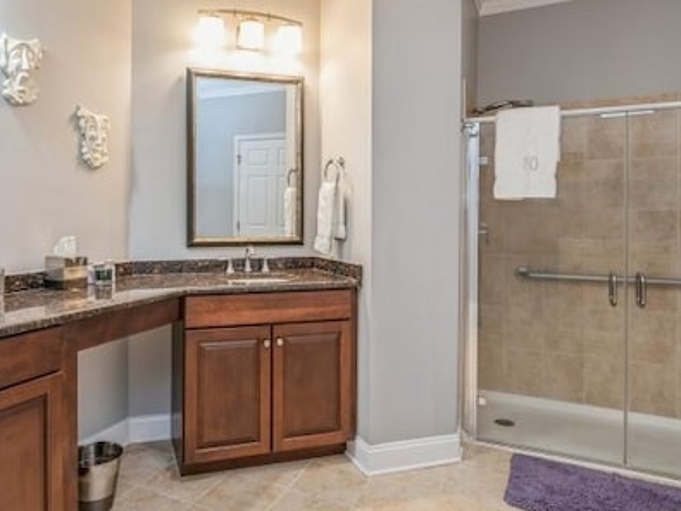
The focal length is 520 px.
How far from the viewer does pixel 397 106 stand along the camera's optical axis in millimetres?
2522

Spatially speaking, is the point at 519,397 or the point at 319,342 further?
the point at 519,397

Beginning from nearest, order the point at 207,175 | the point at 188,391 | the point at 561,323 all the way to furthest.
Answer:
the point at 188,391 → the point at 207,175 → the point at 561,323

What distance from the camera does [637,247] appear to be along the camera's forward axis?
3354mm

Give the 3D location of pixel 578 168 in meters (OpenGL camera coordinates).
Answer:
(1.42, 0.54, -3.38)

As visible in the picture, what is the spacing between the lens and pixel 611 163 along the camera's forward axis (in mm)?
3320

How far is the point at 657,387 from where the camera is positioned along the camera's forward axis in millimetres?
3405

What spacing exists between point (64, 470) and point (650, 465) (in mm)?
2700

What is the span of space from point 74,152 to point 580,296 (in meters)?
3.04

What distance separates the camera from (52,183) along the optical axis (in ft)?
7.20

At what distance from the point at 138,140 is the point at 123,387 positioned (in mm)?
1322

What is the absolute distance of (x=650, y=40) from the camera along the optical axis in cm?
325

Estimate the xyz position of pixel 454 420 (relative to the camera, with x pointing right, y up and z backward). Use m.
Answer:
(0.54, -0.81, -2.77)

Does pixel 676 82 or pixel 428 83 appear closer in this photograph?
pixel 428 83

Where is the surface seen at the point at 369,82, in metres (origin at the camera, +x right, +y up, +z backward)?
(0.13, 0.83, -2.48)

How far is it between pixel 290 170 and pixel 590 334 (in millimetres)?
2095

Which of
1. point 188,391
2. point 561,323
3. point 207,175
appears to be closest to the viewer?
point 188,391

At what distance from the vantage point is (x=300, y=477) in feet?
8.17

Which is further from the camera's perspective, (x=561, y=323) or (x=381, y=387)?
(x=561, y=323)

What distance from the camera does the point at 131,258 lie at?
266 centimetres

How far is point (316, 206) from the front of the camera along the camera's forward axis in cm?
299

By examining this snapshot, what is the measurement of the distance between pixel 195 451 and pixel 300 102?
1899mm

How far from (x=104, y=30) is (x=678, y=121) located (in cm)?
319
